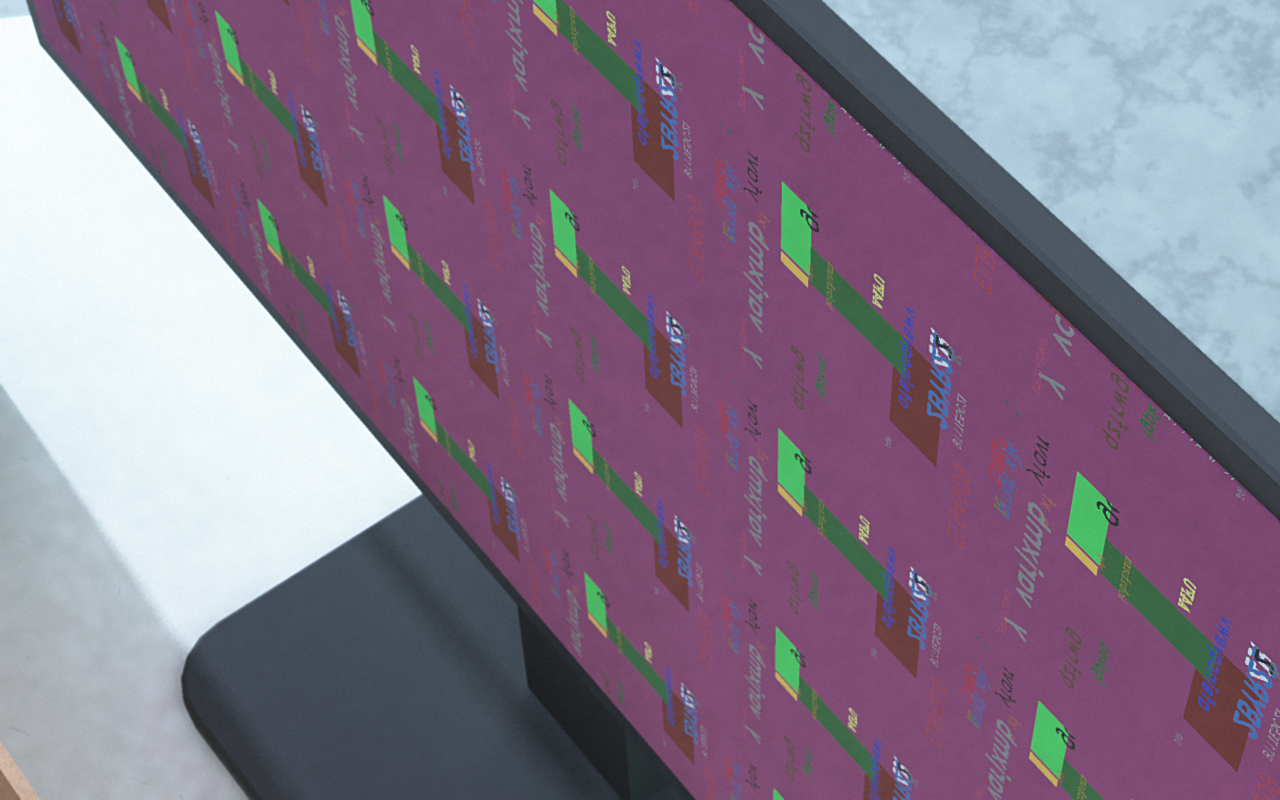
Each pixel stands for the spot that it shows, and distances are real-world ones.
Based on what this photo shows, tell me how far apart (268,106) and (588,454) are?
14.6 cm

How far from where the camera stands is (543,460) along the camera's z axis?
744 mm

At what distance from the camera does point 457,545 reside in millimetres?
953

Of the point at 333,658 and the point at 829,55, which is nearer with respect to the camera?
the point at 829,55

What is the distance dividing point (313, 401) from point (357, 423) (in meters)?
0.018

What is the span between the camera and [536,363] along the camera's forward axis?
2.317 ft

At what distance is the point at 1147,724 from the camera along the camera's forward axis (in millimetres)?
523

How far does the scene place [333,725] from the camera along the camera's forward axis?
36.07 inches

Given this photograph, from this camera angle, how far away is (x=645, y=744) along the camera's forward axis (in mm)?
807

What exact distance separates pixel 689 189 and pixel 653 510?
0.461ft

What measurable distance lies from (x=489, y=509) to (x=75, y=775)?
0.645 feet

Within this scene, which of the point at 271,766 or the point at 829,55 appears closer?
the point at 829,55

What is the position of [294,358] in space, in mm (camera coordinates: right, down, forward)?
(-120, -14, 1011)

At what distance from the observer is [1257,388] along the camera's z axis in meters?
1.733

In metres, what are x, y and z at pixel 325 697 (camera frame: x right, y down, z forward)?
(-0.100, 0.095, 0.922)

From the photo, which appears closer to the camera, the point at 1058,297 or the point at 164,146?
the point at 1058,297

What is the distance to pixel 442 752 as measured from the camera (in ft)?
2.984

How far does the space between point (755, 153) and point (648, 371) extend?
0.118m

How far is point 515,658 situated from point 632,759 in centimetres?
7.3

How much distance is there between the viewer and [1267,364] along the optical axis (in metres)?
1.743

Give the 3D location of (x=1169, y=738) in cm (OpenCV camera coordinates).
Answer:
(9.5, 6.0, 51.8)
